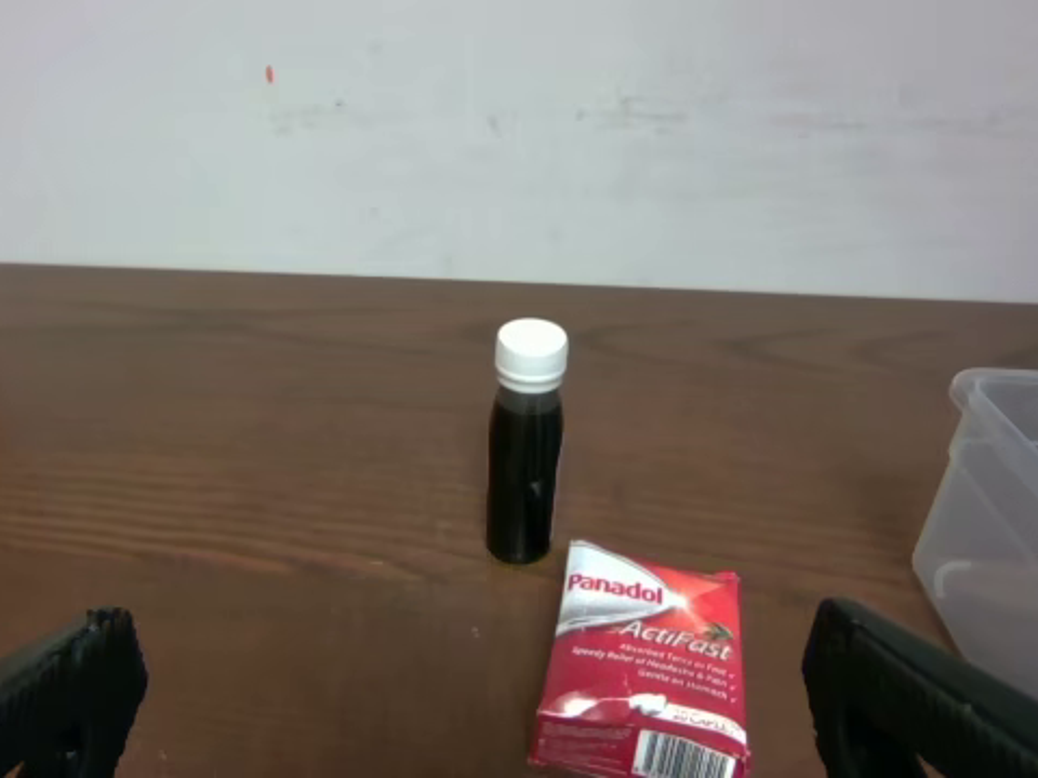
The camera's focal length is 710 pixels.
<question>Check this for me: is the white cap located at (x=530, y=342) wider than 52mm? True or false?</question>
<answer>false</answer>
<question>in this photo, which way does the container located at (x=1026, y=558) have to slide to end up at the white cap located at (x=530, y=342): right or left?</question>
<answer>left</answer>
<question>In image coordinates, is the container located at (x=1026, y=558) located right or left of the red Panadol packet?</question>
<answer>right</answer>
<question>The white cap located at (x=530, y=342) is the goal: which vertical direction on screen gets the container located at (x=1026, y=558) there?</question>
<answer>up</answer>
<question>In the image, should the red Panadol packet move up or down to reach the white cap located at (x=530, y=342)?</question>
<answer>up</answer>
